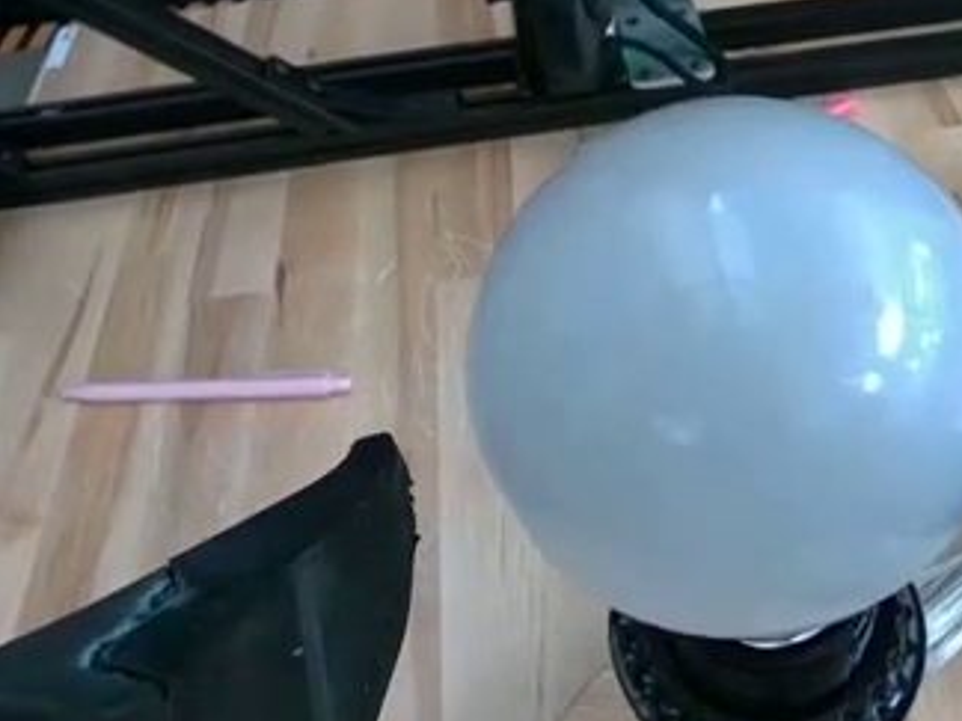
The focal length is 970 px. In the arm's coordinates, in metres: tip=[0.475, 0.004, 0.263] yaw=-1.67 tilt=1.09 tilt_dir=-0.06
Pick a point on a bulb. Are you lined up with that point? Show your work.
Bulb: at (737, 360)
Where the gripper would land if lowered vertically: (719, 481)
Gap right in the picture: about 0.001 m
Gap up in the picture: about -0.001 m
Picture right, in the arm's axes = (cos(yaw), sin(yaw)) = (cos(-1.67), sin(-1.67)) = (-0.099, -0.995)
Picture up, in the arm's axes = (-sin(yaw), cos(yaw)) = (0.995, -0.099)
Move = gap right * picture right + gap up * picture up = 0.001 * (-0.099, -0.995) + (-0.001) * (0.995, -0.099) = (-0.001, -0.001) m
Target = tip + move = (0.475, 0.004) + (-0.001, -0.001) = (0.474, 0.003) m
Distance to move = sqrt((-0.001)^2 + (-0.001)^2) = 0.001 m
Lined up (within 0.02 m)? 0.001 < 0.02, so yes
